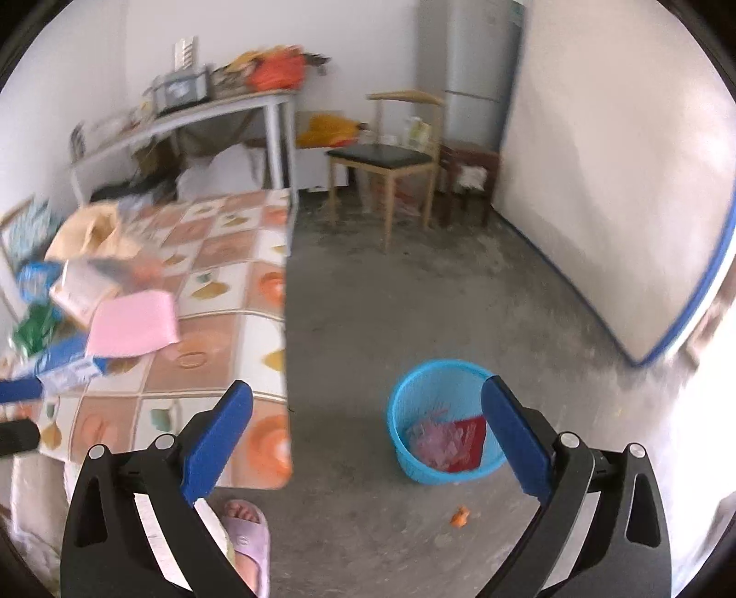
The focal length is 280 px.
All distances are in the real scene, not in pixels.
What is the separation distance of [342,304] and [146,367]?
799mm

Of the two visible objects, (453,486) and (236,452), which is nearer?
(236,452)

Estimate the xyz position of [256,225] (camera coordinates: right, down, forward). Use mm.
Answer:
(-176, -130, 428)

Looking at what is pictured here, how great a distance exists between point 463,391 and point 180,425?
54.3cm

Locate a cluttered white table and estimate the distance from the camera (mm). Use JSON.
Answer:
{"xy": [183, 120], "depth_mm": 736}

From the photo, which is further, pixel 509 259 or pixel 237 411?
pixel 509 259

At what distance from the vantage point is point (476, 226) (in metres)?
1.496

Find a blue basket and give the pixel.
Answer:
(400, 414)

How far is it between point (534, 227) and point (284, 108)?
5.854ft

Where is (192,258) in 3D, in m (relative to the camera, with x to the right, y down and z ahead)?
(-0.254, -0.068, 0.357)

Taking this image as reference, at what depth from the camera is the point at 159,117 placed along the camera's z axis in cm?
72.2

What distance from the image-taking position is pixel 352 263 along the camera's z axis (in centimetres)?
118.5

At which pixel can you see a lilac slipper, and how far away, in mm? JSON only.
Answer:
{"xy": [243, 528], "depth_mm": 407}

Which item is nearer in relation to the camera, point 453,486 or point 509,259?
point 453,486

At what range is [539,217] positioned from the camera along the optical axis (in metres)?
1.252

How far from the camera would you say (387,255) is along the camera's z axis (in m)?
1.233

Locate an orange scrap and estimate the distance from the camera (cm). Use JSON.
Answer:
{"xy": [460, 514], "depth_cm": 47.1}

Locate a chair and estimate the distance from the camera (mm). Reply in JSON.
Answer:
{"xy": [386, 161], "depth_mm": 1039}

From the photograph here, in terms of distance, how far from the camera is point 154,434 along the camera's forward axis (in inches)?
6.36

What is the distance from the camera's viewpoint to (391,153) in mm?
1142

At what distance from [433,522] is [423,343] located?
528 millimetres

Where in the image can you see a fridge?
[468,60]

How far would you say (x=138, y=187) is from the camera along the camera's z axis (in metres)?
0.974
